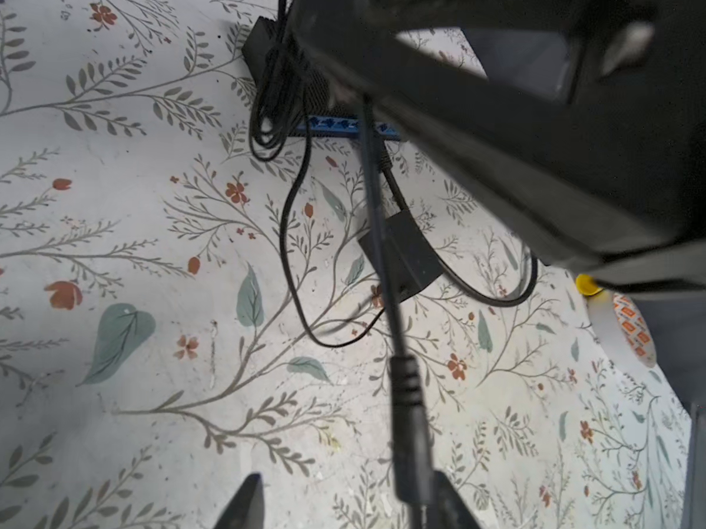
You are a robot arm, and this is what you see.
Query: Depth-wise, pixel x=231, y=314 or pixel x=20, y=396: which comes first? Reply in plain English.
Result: It looks like pixel x=20, y=396 is nearer.
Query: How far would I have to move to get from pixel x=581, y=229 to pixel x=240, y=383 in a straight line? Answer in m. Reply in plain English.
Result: ~0.153 meters
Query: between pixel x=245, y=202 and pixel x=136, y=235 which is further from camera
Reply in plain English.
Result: It's pixel x=245, y=202.
